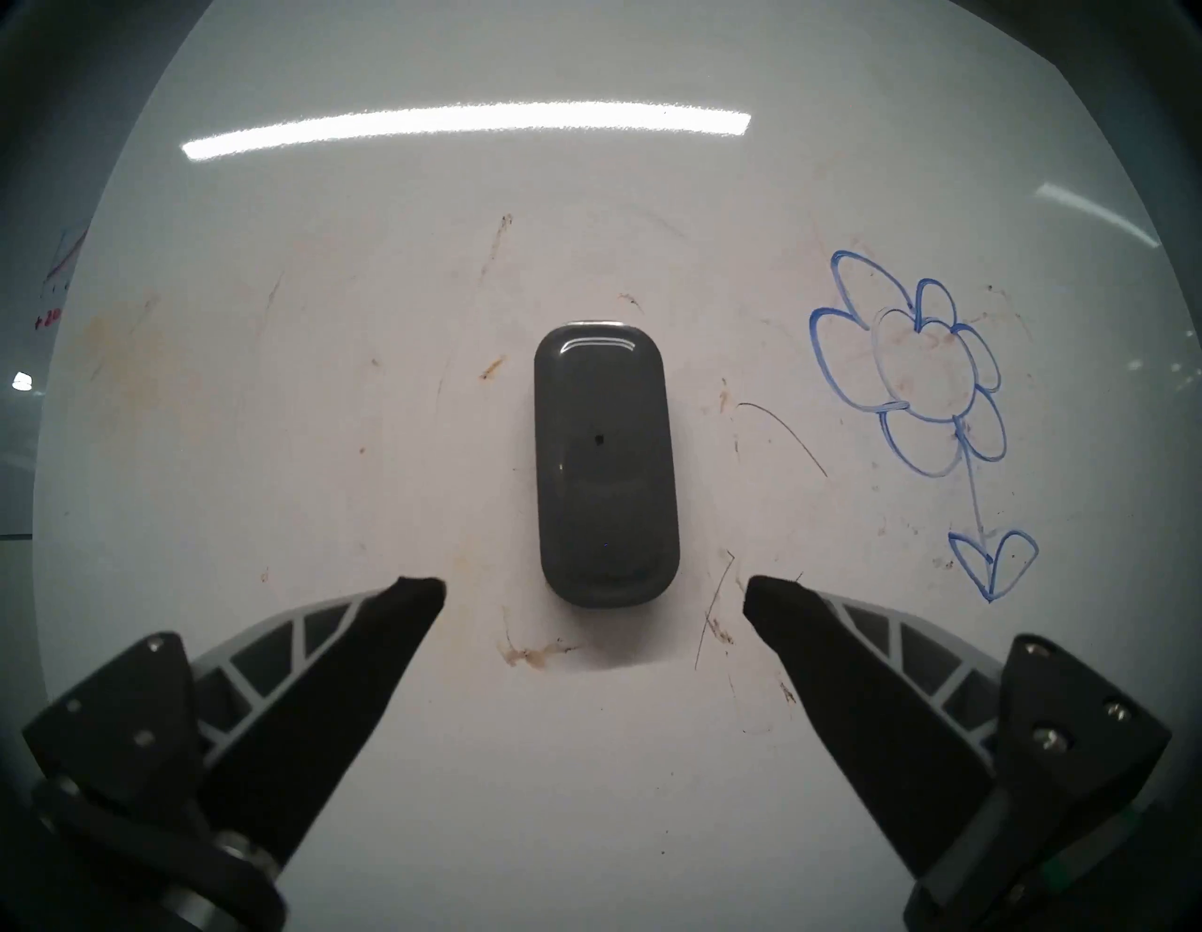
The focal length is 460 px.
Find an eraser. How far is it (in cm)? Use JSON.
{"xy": [605, 472], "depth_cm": 19.5}
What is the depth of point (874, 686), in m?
0.065
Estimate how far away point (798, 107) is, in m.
0.293
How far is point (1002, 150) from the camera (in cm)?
33.3
